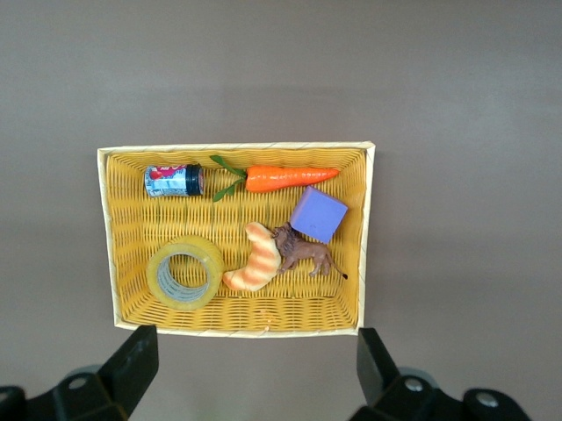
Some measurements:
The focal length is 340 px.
<question>Which side of the purple block at pixel <317, 217>, left or right, should a spoon go if it must sit between the purple block at pixel <317, 217> and the tape in the picture?</question>
<answer>left</answer>
<question>Photographed from the same distance, which would take up more pixels in the image, the purple block at pixel <317, 217> or the tape?</question>
<answer>the tape</answer>
<question>Which has less clearance from the photo's bottom edge, the tape or the purple block at pixel <317, 217>?</question>
<answer>the tape</answer>
<question>Which item needs only a narrow doorway for the arm to carry it through, the tape or the yellow basket at pixel <299, 304>?</question>
<answer>the tape</answer>
<question>If this photo were rotated 180 degrees, would the tape end up left of centre?</question>
<answer>no</answer>
<question>Set down on a tray, which would leave less free space on it, the purple block at pixel <317, 217> or the yellow basket at pixel <299, 304>?</question>
<answer>the yellow basket</answer>
